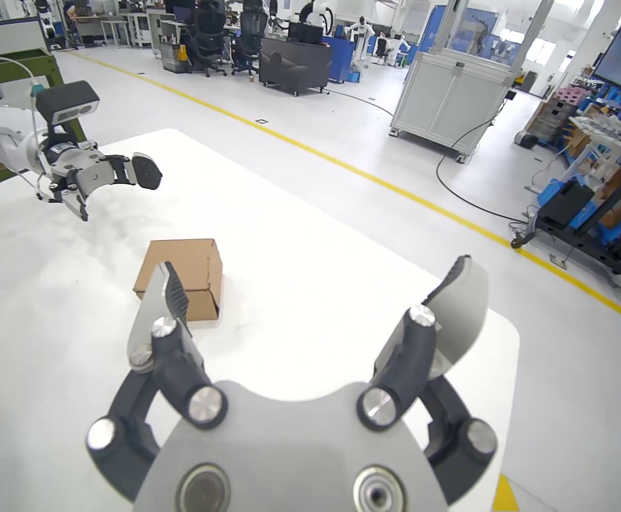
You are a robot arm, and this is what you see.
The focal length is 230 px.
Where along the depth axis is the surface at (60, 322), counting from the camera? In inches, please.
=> It's 11.4 inches away.
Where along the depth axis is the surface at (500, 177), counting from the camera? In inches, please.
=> It's 93.9 inches away.
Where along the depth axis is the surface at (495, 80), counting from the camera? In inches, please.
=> It's 66.3 inches away.
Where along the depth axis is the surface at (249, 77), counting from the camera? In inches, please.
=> It's 140.6 inches away.
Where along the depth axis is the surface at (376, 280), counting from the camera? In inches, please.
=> It's 16.2 inches away.
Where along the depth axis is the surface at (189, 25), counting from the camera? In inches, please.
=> It's 114.4 inches away.
